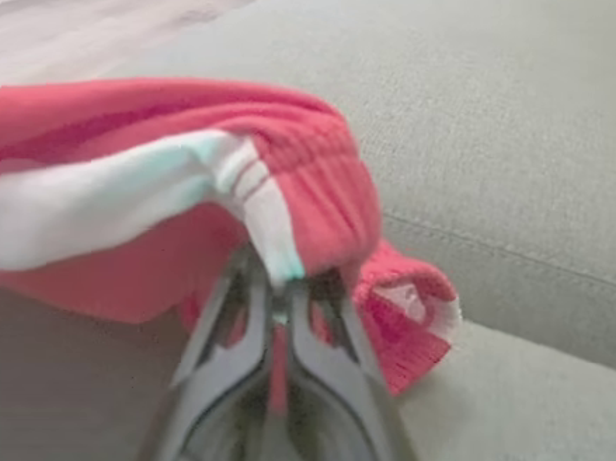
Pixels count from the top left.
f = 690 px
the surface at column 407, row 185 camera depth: 0.475 m.
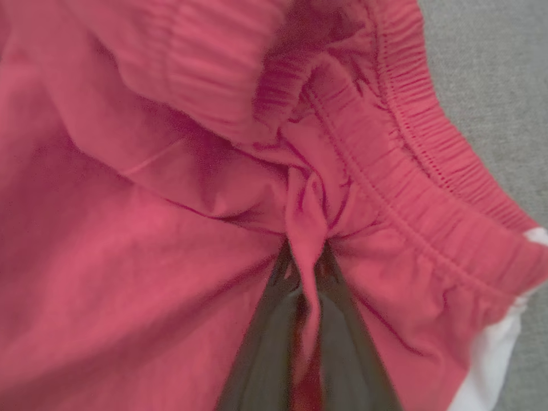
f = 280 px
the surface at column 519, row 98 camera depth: 0.091 m.
